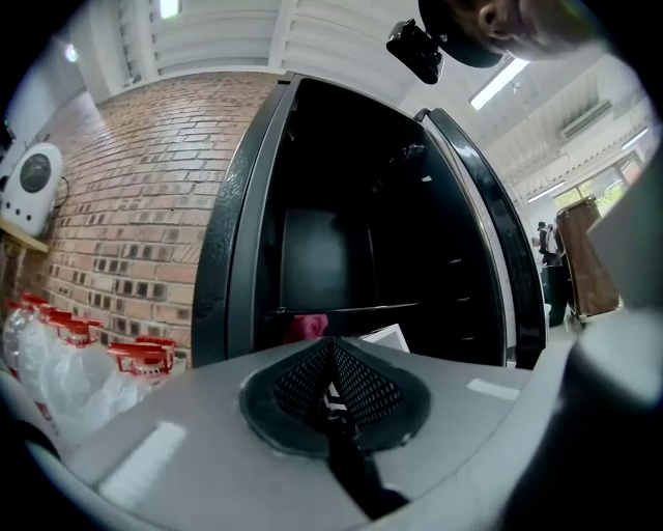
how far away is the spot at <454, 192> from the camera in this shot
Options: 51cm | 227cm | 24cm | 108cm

24cm

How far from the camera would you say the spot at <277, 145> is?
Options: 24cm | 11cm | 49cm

11cm

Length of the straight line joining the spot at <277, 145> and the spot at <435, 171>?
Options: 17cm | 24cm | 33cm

33cm

